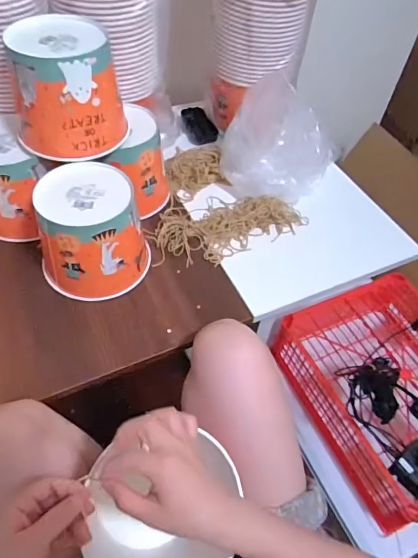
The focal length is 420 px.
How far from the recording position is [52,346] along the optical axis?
0.566m

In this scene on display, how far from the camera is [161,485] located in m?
0.356

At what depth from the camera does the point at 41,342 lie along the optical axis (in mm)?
567

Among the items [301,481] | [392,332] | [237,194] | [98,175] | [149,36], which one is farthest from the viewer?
[392,332]

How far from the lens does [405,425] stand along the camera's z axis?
0.840 meters

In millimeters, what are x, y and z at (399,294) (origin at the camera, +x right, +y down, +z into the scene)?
(468, 38, 1031)

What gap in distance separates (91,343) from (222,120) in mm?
527

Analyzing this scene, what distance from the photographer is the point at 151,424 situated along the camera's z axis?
38.1 cm

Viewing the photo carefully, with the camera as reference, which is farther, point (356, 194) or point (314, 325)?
point (314, 325)

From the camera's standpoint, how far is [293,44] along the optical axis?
73.5 cm

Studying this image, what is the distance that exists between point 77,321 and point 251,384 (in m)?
0.267

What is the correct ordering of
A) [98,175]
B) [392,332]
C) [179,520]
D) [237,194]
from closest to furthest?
[179,520], [98,175], [237,194], [392,332]

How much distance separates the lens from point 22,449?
0.417 metres

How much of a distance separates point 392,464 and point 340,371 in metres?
0.190

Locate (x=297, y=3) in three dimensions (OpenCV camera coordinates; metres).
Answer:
(0.144, -0.444, 0.676)

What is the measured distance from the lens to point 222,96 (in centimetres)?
82.6

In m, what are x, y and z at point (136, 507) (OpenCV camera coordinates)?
(-0.061, 0.193, 0.355)

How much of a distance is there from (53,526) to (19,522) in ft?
0.090

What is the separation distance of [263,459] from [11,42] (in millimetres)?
598

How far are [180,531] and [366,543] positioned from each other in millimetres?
691

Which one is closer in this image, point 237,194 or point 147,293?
point 147,293

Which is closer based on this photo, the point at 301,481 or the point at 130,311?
the point at 301,481

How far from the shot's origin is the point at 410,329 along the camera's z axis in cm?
104.2
